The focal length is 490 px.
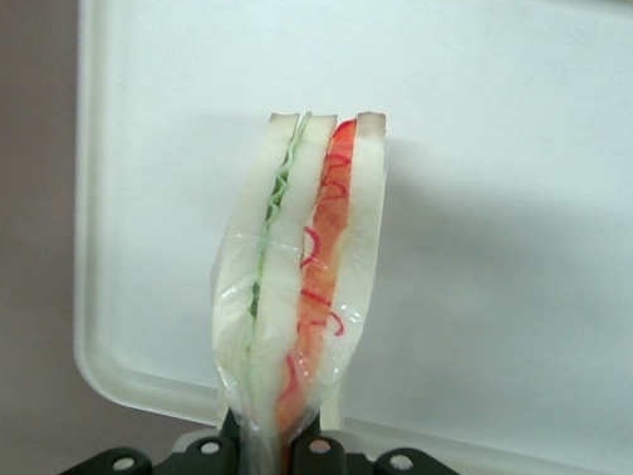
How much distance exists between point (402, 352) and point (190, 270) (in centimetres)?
13.0

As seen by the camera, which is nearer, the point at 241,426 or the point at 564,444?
the point at 241,426

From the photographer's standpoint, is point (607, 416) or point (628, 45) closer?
point (628, 45)

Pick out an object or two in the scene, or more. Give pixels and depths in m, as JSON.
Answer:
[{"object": "sandwich", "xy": [302, 277], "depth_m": 0.138}]

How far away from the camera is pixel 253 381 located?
0.12 m

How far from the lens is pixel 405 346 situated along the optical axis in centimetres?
27.6

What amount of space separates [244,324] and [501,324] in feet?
0.61

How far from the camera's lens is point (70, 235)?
278mm

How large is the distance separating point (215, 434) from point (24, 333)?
24.0cm

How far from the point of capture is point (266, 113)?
24.7cm

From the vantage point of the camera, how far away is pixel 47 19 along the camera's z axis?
245 millimetres

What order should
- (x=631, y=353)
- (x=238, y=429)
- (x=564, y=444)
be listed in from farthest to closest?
(x=564, y=444), (x=631, y=353), (x=238, y=429)

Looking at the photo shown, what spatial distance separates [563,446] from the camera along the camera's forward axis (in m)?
0.28

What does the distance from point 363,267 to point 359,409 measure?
7.06 inches

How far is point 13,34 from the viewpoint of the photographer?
0.816 feet

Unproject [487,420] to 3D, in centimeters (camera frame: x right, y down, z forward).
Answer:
(10.2, 10.9, 28.5)

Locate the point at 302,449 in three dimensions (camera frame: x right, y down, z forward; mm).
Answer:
(-3, 51, 115)

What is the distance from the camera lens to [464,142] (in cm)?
24.0
